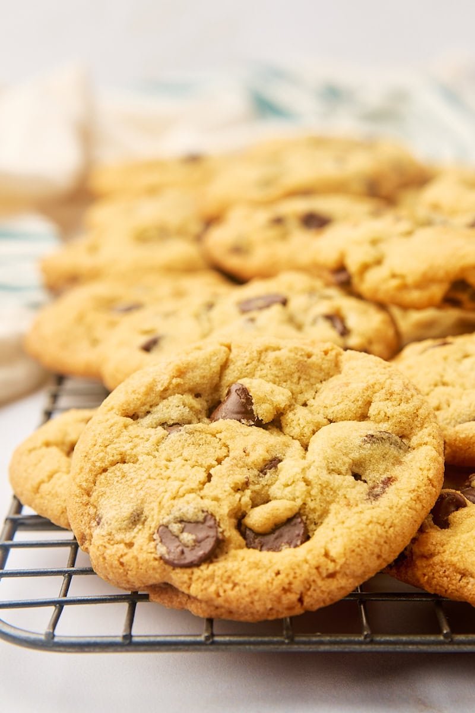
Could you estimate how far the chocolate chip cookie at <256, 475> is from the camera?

8.7 inches

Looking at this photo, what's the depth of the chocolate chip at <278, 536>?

8.4 inches

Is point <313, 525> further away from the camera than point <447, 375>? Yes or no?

No

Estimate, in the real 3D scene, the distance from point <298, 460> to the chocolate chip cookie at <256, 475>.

0.4 inches

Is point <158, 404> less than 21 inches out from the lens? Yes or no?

Yes

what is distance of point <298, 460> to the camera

8.8 inches

